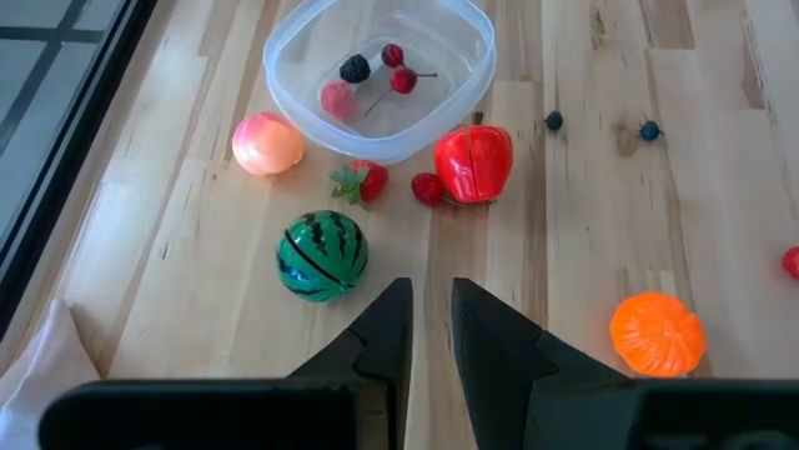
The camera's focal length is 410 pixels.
(1) Suppose the orange ball @ (x=267, y=139) gets nudged to the right in the picture; would it end up more centred?
Solution: yes
(2) If the gripper needs to reach the dark berry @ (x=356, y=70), does it go left or right from the camera's viewpoint?
Solution: left
